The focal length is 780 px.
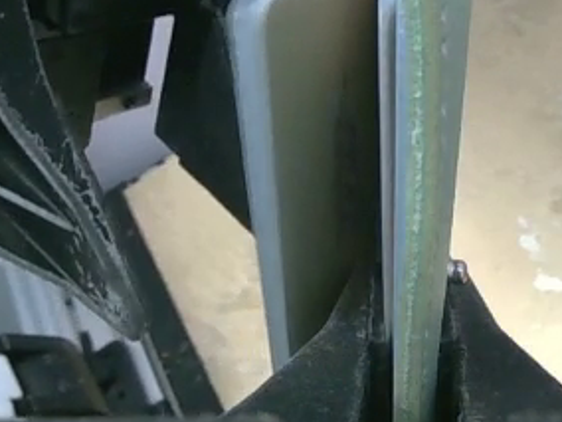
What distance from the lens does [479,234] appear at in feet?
1.891

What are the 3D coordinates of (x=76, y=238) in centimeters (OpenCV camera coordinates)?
(-5.6, 0.8, 22.8)

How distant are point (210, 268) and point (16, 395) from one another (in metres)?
0.221

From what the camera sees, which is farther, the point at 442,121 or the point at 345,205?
the point at 345,205

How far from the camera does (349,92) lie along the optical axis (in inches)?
4.48

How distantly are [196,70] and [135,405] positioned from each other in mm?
405

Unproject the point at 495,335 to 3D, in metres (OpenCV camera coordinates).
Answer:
(0.029, 0.017, 0.102)

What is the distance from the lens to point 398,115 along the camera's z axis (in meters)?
0.087

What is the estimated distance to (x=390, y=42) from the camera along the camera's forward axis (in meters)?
0.093

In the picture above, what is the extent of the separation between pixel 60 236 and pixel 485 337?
160 millimetres

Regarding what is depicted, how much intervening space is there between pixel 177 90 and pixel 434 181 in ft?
0.694

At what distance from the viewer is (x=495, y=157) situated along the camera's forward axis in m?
0.604

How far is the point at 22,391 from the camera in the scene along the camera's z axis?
1.592 feet

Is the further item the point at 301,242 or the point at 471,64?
the point at 471,64

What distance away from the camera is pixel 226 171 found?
28.0 cm

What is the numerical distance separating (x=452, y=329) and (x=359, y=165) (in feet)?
0.101

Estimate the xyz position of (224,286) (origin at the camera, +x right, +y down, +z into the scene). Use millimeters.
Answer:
(-44, 61, 656)

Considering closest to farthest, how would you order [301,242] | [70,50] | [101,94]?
[301,242] → [70,50] → [101,94]

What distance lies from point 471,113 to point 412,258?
0.570 m

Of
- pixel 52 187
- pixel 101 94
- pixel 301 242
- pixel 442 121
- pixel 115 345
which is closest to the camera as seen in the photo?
pixel 442 121

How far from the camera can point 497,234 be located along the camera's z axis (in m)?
0.570

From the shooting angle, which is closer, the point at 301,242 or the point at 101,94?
the point at 301,242

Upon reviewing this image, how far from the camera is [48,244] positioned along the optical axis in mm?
240
